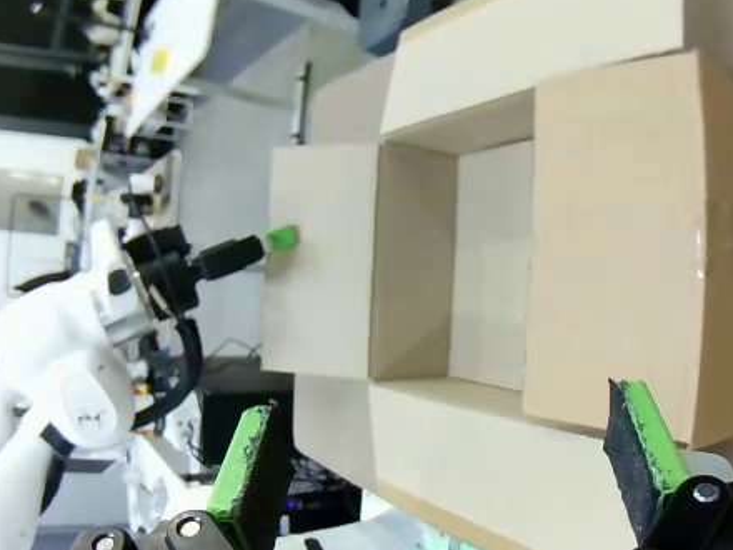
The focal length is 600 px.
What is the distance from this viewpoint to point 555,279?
0.393 m

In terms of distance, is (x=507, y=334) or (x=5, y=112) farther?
(x=5, y=112)

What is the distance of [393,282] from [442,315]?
0.074 metres

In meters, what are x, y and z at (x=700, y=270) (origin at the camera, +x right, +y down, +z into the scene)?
(0.189, -0.002, 0.310)

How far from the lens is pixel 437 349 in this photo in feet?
2.116

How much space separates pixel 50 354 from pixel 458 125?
462 millimetres

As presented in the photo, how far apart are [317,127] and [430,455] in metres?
0.622

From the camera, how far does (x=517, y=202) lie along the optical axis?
58.4 centimetres

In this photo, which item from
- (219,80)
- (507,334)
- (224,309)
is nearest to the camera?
(507,334)

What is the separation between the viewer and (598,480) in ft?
1.184

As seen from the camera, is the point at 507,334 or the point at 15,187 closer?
the point at 507,334

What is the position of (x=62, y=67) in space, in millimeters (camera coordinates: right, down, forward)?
(-2570, -1705, 4458)

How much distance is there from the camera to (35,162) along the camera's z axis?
174.90 inches

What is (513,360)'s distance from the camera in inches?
22.67

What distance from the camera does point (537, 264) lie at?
0.406m

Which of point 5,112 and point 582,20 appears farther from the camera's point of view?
point 5,112

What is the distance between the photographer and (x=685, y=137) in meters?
0.319

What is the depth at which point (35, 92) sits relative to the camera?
439.1 centimetres

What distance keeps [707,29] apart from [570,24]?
121 mm

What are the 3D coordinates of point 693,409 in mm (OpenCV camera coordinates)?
(185, 78, 306)

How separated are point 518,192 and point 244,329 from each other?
288.6cm

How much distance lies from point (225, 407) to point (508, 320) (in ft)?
4.615

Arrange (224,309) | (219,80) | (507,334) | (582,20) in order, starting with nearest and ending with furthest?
(582,20), (507,334), (224,309), (219,80)
